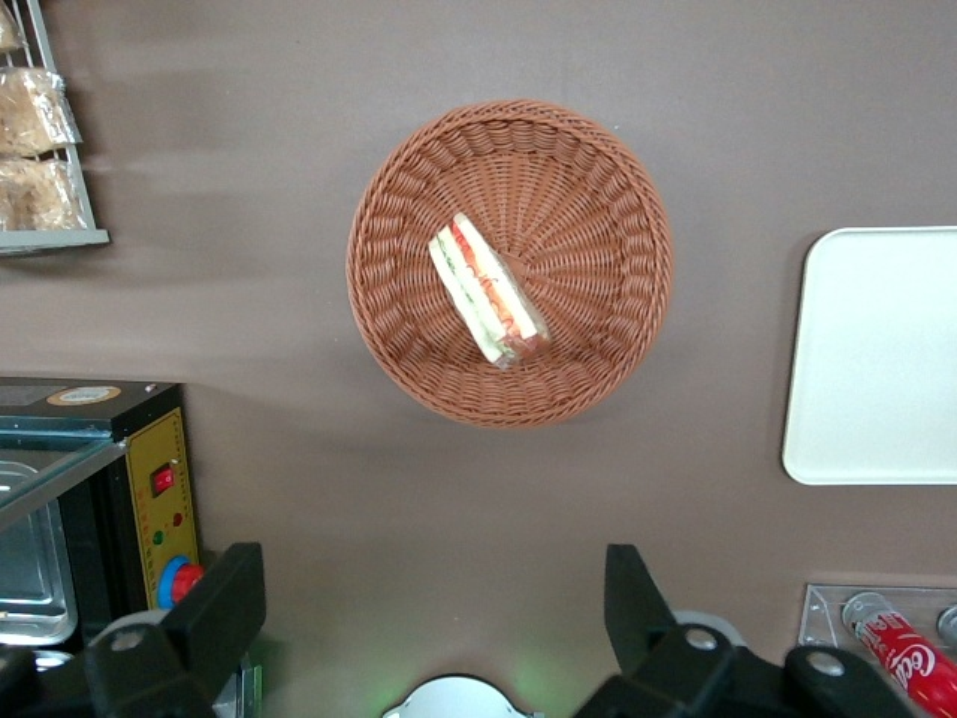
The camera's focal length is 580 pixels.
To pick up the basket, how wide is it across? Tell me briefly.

Close to 29.1 cm.

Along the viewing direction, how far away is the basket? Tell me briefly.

Looks like 54.4 cm.

